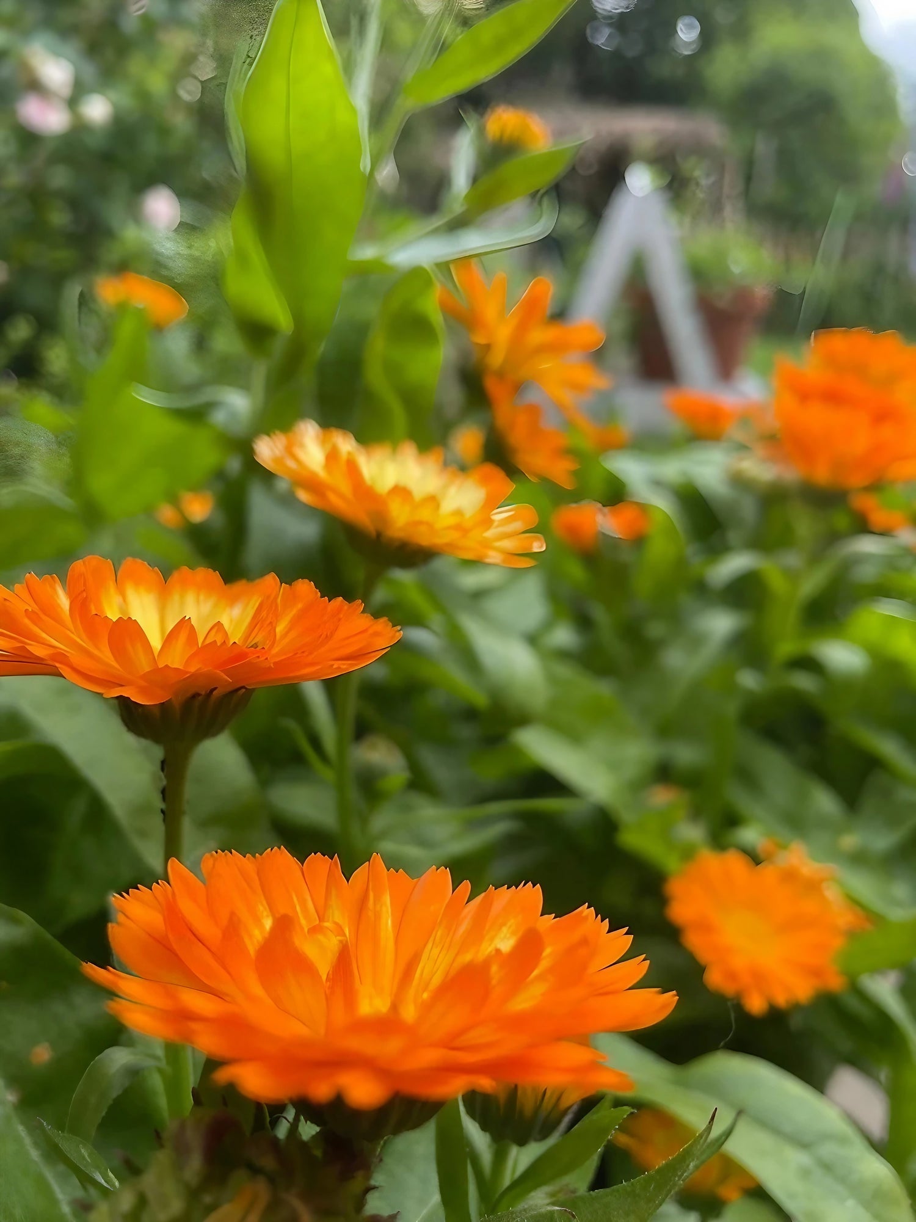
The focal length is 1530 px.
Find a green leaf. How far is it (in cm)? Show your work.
Position in the image: (137, 436)
Edge pixels: (122, 314), (154, 507)
Span in the image = √((154 - 122)² + (507 - 314)²) = 196 px
True span ≈ 4.3 cm
Distance = focal length · true span / span in the image = 1530 · 4.3 / 196 = 33.6 cm
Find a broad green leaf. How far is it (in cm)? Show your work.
Position in the image: (461, 241)
Edge pixels: (352, 268), (554, 219)
Span in the image = √((554 - 352)² + (268 - 219)²) = 208 px
True span ≈ 4.5 cm
Distance = focal length · true span / span in the image = 1530 · 4.5 / 208 = 33.1 cm
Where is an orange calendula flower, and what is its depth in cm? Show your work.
Position in the image: (372, 980)
Edge pixels: (89, 965), (665, 1009)
Span in the image = √((665 - 89)² + (1009 - 965)²) = 578 px
True span ≈ 6.9 cm
Distance = focal length · true span / span in the image = 1530 · 6.9 / 578 = 18.3 cm
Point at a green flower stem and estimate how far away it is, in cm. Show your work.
Position in the image: (173, 848)
Edge pixels: (173, 742), (173, 1119)
Span in the image = 1119 - 742 = 377 px
True span ≈ 5.5 cm
Distance = focal length · true span / span in the image = 1530 · 5.5 / 377 = 22.3 cm
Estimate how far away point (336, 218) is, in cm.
29.2
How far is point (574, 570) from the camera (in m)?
0.46
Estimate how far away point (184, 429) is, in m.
0.34
